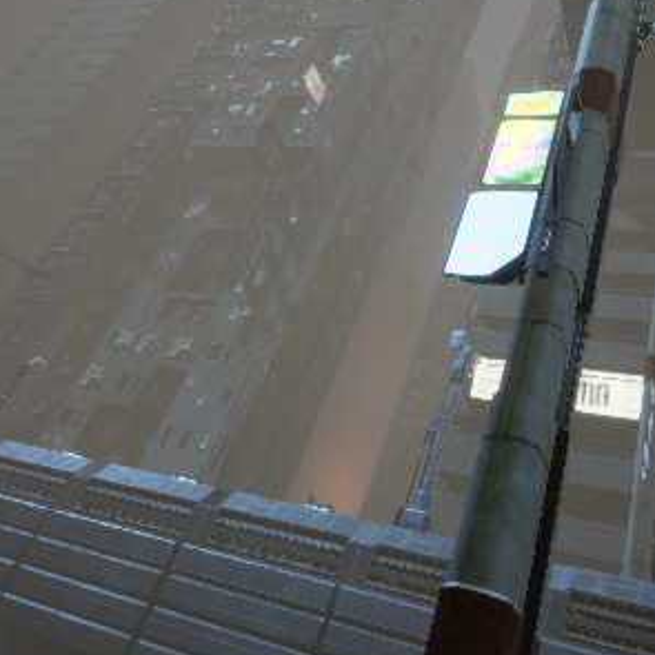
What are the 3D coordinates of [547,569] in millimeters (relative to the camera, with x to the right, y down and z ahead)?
(2973, 3171, 9714)

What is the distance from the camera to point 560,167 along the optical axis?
11.0m

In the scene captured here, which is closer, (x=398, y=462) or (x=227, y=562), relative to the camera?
(x=227, y=562)

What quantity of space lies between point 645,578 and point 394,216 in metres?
45.3

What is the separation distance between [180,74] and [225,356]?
33.0m

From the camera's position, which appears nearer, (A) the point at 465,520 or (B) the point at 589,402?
(A) the point at 465,520

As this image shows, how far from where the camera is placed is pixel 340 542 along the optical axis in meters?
24.0

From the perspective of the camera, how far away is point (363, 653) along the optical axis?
21319mm

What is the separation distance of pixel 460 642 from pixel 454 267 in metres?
5.73

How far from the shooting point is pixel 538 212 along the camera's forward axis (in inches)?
456

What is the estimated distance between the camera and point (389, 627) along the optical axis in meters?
21.4

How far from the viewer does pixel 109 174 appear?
62725 millimetres

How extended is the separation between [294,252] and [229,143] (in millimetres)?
12292

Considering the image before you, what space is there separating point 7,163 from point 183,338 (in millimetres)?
37730

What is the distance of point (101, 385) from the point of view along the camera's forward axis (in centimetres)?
5287

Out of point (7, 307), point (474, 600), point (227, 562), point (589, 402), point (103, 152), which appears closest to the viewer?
point (474, 600)

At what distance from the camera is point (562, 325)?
9.78 metres

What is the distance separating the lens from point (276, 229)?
51089 mm

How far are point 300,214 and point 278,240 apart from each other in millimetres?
2735

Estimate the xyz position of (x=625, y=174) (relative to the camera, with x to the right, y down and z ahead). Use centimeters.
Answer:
(1829, -936, 4065)

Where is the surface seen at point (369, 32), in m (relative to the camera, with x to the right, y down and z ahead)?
(3.66, -26.06, 59.72)

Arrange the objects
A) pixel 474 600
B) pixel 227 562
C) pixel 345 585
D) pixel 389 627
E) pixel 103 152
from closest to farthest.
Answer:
pixel 474 600, pixel 389 627, pixel 345 585, pixel 227 562, pixel 103 152

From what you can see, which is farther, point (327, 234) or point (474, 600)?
point (327, 234)
